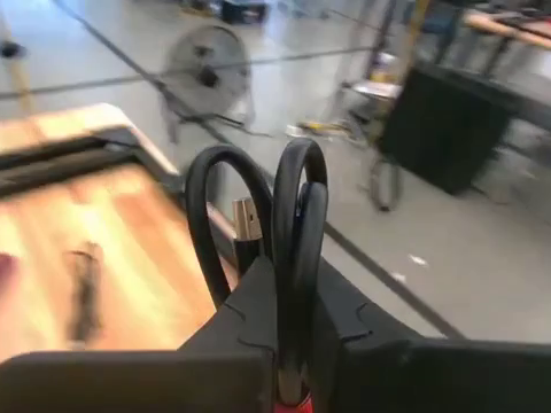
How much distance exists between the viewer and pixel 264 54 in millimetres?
3646

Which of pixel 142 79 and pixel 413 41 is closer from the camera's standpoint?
pixel 413 41

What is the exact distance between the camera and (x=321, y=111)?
2.908m

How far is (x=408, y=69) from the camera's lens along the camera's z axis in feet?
6.979

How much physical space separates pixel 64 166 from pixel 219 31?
1908 mm

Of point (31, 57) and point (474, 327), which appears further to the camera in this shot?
point (31, 57)

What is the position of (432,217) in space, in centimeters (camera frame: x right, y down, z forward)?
(83.9, 5.9, 206.7)

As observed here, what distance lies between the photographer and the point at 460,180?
219.5 cm

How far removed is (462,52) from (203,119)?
65.81 inches

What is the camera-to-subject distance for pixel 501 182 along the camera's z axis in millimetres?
2422

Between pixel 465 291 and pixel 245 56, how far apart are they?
1.771 meters

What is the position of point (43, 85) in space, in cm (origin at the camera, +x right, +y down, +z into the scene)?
(-160.8, -83.9, 244.4)

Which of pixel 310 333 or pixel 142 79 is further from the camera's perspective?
pixel 142 79

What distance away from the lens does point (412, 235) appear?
6.287 ft

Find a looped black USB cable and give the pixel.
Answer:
(278,234)

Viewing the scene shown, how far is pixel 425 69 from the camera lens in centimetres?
210.9

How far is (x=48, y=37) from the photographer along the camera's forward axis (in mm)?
3077

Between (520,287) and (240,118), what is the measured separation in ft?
6.002
